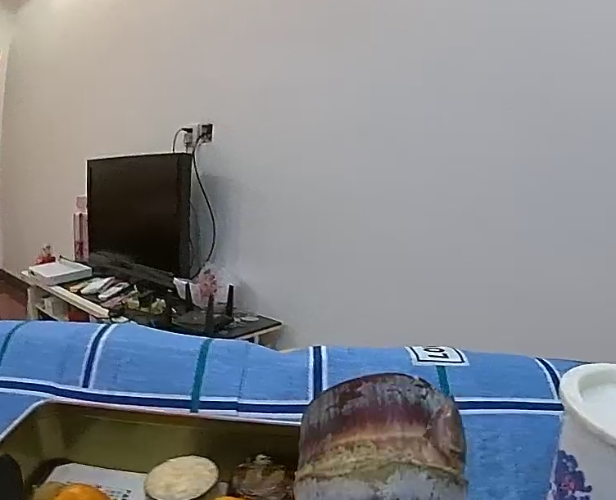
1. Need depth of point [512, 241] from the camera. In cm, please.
About 112.1 centimeters.
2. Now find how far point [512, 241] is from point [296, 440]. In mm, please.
Roughly 1006 millimeters in a straight line.
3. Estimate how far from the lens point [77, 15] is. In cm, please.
It's 267.4 centimeters away.
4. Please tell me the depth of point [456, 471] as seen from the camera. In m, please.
Around 0.091 meters.
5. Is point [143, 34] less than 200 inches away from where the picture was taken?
Yes.
